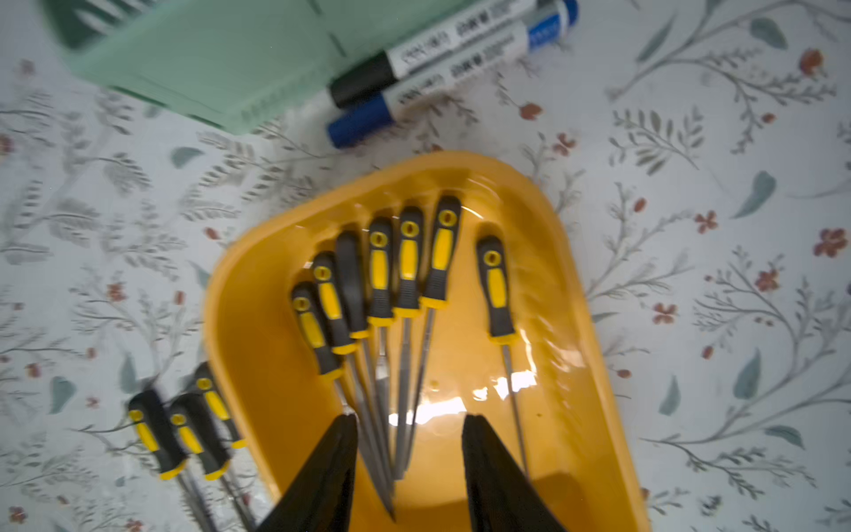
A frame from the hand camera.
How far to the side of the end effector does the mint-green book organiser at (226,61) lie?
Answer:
left: 8.1 centimeters
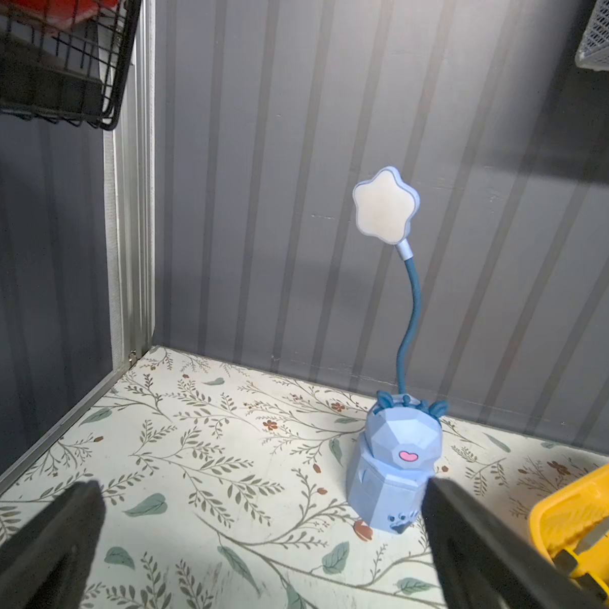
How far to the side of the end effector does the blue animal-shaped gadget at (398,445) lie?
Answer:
right: 10.3 centimeters
